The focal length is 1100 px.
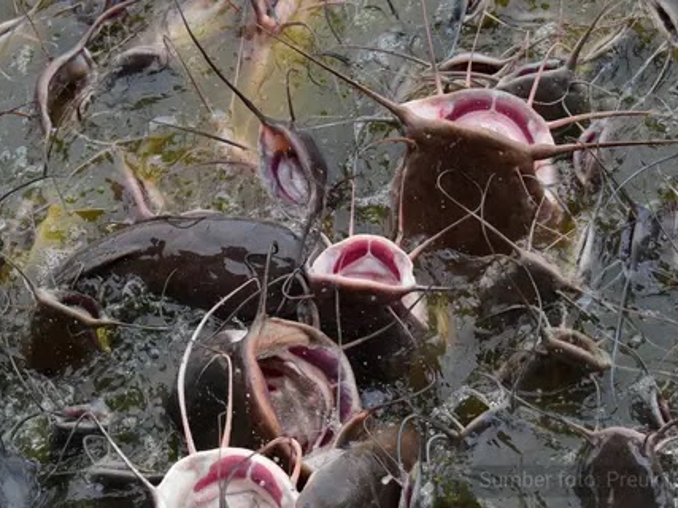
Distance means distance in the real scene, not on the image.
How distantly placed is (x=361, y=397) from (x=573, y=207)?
0.78 m

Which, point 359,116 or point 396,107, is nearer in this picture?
point 396,107

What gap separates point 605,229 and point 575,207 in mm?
98

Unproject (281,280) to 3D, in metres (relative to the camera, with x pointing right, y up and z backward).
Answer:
(-0.13, -0.06, -2.56)

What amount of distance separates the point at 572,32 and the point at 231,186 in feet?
3.68

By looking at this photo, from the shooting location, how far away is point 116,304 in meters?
2.75

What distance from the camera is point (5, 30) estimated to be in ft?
11.3

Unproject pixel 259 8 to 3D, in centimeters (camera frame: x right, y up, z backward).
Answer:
(-23, 71, -319)

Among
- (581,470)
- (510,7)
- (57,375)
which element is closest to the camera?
(581,470)

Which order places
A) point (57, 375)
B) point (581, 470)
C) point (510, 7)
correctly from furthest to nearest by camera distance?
point (510, 7)
point (57, 375)
point (581, 470)

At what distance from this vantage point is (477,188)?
8.50ft

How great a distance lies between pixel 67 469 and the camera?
2590mm

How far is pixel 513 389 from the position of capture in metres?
2.44

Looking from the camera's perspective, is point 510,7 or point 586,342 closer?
point 586,342

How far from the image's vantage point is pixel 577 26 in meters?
3.26

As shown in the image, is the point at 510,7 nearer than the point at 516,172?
No

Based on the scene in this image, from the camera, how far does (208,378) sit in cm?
237

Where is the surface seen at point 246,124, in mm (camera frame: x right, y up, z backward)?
(-263, 369, -3140)

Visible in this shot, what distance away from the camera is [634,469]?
7.33 feet

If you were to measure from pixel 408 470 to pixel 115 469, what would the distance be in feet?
2.14

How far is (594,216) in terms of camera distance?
2.80 m

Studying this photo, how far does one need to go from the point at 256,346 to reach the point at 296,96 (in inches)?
42.6

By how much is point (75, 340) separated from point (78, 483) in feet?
1.14
